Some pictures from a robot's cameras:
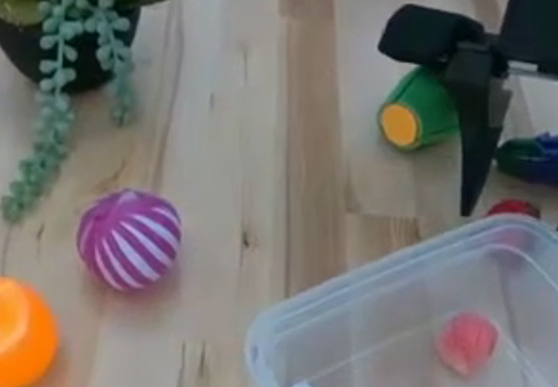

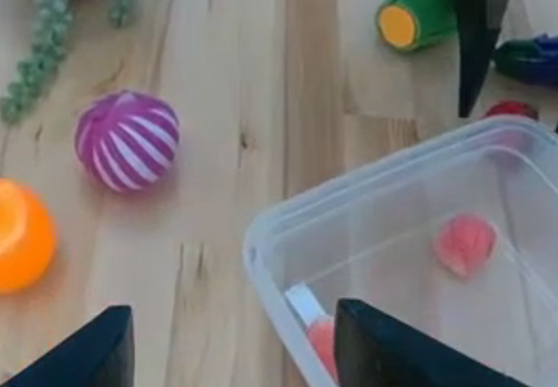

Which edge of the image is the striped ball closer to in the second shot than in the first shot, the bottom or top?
top
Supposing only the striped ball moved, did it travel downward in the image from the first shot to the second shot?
no
